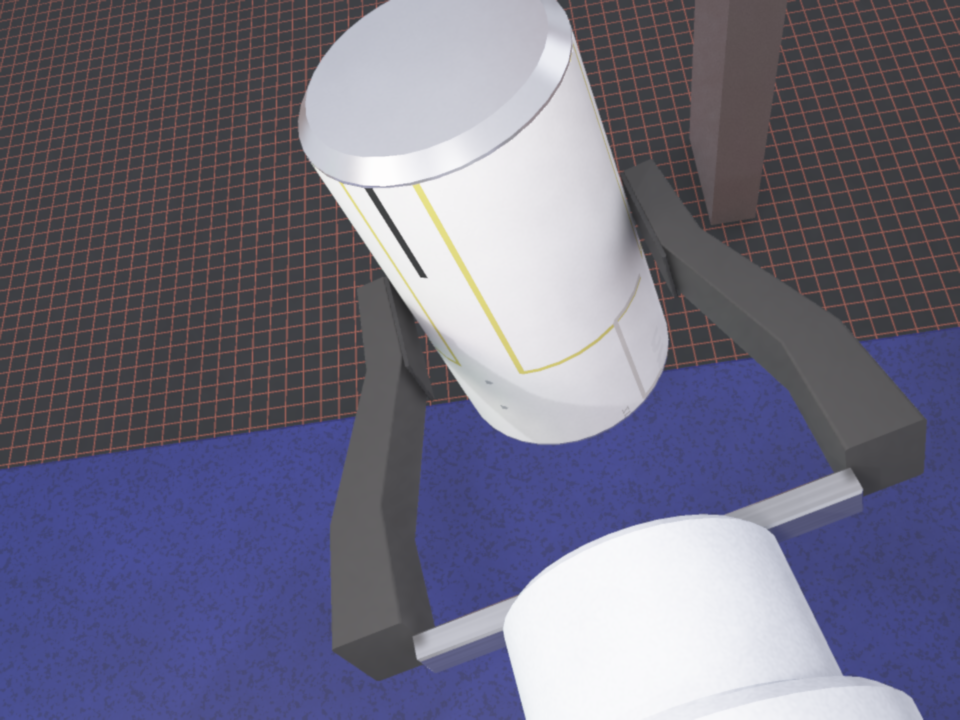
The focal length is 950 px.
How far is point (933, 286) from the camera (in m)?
1.364
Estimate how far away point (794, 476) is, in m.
0.452
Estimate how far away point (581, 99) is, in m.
0.208
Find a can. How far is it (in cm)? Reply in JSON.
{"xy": [493, 207], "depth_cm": 20.4}
